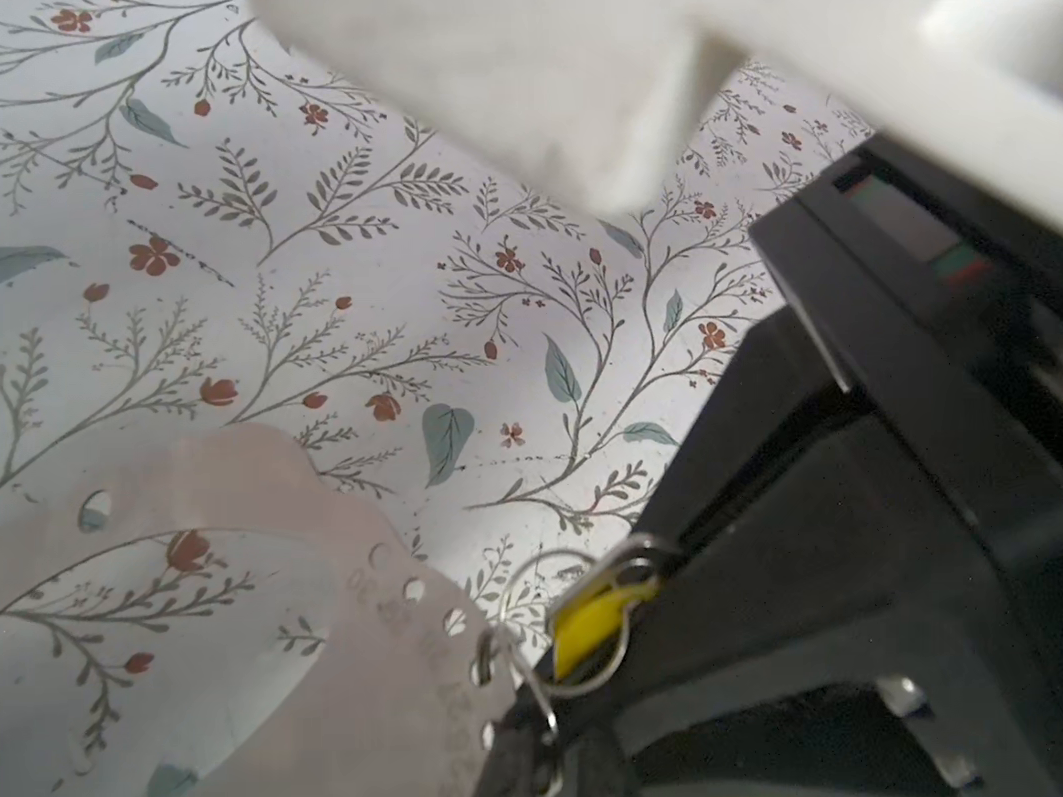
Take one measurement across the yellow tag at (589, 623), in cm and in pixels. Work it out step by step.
Physical size ≈ 1.7 cm
Opposite edges: (553, 652), (642, 582)
Size in the image = √((642 − 553)² + (652 − 582)²) = 113 px
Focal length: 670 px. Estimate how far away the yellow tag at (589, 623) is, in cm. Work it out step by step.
Depth = focal length × physical size / size in the image = 670 × 1.7 / 113 = 10.1 cm
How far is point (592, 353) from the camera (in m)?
0.300
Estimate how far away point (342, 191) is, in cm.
30.0
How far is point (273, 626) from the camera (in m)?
0.200
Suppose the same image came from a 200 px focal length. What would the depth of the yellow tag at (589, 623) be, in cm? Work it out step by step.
Depth = focal length × physical size / size in the image = 200 × 1.7 / 113 = 3.0 cm
